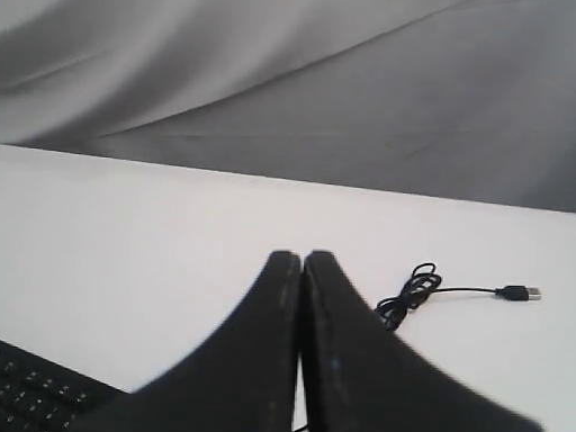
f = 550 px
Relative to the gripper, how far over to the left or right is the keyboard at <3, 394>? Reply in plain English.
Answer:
The side-to-side move that centers the gripper on the keyboard at <3, 394> is 232 millimeters left.
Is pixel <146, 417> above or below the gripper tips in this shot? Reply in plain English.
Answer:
Pixel <146, 417> appears below the gripper tips in the shot.
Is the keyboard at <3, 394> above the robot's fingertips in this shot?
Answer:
No.
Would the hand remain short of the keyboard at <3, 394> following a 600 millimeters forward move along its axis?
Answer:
No
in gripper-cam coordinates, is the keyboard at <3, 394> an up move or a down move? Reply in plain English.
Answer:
For the jaws to point directly at the keyboard at <3, 394>, the camera frame direction is down.
